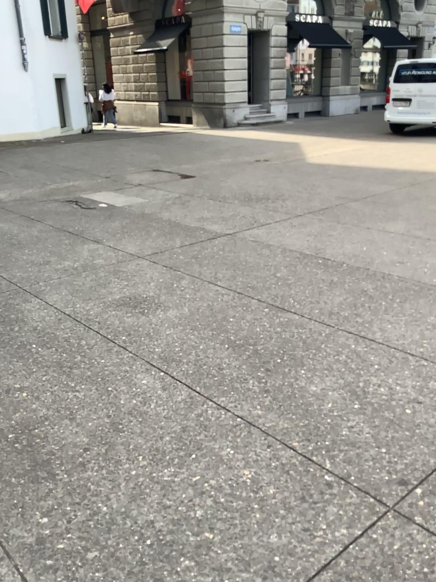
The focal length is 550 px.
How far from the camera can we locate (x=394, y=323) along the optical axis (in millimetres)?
3422

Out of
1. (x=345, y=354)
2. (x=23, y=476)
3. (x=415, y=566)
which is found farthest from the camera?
(x=345, y=354)

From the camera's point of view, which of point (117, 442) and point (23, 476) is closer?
point (23, 476)

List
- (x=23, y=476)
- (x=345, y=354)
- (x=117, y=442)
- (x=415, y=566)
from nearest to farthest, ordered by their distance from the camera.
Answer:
(x=415, y=566)
(x=23, y=476)
(x=117, y=442)
(x=345, y=354)

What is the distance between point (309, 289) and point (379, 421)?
65.8 inches

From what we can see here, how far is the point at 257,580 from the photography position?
67.5 inches

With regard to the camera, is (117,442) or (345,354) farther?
(345,354)

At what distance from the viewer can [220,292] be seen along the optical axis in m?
4.03

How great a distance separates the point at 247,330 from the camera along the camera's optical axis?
3400 mm

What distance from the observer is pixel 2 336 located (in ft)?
11.4

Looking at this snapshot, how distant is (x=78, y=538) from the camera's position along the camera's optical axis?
6.23 feet

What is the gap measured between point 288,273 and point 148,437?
2.25 metres

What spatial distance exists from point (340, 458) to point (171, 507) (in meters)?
0.72

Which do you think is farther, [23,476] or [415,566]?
[23,476]

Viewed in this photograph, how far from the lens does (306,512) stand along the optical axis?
196 centimetres

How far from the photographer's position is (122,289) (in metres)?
4.15

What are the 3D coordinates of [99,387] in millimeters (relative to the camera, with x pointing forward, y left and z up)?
(2834, 613, -500)

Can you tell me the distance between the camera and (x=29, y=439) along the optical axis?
8.00ft

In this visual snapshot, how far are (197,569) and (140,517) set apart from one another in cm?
31

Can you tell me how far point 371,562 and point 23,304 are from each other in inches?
118

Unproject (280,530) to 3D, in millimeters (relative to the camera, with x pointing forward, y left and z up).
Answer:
(1893, -217, -828)

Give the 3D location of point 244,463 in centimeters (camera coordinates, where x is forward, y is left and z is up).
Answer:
(223, -11, -70)

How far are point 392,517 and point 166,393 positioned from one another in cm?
125
